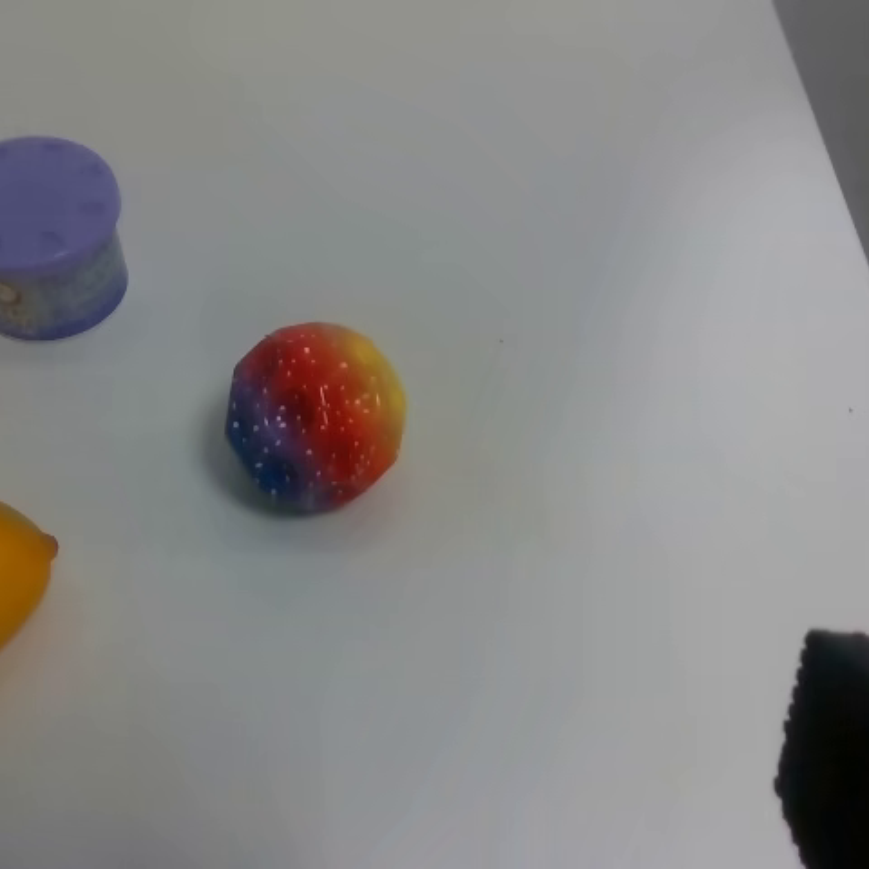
The side-to-side move that centers the gripper on the ball is 0.005 m to the left.
The estimated depth of the ball from the camera is 0.381 m.
